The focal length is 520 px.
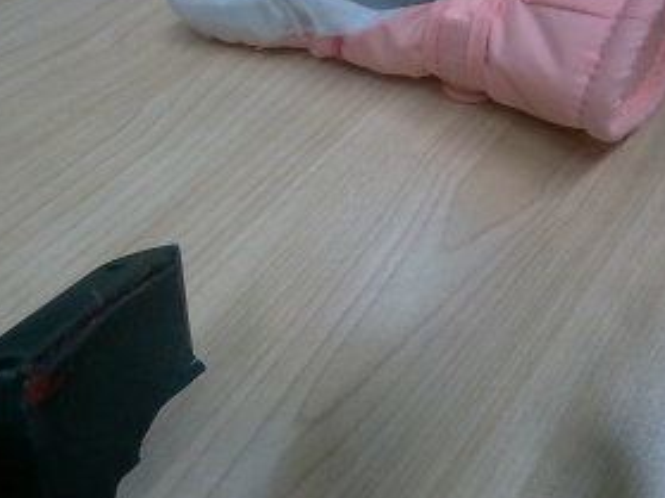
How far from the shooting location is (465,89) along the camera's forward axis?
169mm

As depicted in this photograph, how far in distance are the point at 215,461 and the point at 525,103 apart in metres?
0.129

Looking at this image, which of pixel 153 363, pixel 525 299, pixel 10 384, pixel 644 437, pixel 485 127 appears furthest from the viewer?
pixel 485 127

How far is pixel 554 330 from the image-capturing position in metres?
0.121

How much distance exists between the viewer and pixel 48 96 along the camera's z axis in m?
0.219

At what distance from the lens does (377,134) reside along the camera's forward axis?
173 mm

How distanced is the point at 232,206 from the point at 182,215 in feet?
0.052

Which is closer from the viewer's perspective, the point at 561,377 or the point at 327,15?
the point at 561,377

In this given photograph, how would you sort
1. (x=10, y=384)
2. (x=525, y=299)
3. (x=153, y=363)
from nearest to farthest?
(x=10, y=384)
(x=153, y=363)
(x=525, y=299)

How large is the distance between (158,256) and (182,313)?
0.010 metres

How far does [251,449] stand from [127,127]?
0.433ft

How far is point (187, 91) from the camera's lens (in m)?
0.205

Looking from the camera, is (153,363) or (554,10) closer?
(153,363)

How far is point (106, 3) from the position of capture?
25.8cm

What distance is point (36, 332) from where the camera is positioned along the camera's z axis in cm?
6.7

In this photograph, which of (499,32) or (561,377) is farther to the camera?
(499,32)

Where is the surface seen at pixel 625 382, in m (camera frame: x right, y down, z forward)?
(0.067, 0.030, 0.111)

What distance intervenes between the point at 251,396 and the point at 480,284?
64mm

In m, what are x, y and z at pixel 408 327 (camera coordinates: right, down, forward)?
(0.019, 0.020, 0.129)

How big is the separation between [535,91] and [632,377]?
84 mm

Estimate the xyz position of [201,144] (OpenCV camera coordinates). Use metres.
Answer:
(-0.045, -0.036, 0.185)

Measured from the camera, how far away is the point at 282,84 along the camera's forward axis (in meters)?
0.197

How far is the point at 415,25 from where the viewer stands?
0.164 metres
